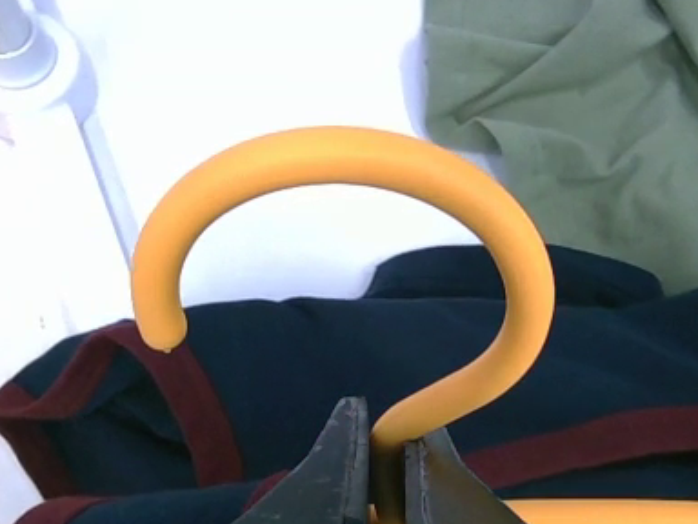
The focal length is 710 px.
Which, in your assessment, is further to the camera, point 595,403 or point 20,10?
point 20,10

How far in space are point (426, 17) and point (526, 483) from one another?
0.895ft

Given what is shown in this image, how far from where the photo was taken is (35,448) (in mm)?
298

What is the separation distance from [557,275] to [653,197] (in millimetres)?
70

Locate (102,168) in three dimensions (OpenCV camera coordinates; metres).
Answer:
(-0.122, -0.046, 0.364)

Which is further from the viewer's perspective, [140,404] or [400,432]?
[140,404]

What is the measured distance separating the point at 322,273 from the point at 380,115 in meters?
0.095

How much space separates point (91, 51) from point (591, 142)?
10.43 inches

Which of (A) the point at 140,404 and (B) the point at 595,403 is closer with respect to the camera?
(B) the point at 595,403

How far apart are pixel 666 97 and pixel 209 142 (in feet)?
0.787

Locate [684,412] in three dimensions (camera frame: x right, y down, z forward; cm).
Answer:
(11.2, 5.0, 22.8)

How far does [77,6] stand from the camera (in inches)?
15.70

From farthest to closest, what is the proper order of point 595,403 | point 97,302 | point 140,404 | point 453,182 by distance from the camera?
point 97,302 → point 140,404 → point 595,403 → point 453,182

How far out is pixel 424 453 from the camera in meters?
0.109

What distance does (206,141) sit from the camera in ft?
1.225

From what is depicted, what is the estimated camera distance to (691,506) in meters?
0.138

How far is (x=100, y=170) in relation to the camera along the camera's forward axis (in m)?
0.363

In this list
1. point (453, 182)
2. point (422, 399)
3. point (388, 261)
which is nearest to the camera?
point (453, 182)

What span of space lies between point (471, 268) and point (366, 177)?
0.259m

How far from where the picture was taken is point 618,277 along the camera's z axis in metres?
0.337

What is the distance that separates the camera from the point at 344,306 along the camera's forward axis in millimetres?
291

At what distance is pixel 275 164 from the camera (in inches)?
3.37

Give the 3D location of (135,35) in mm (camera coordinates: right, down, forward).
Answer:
(-113, -119, 394)
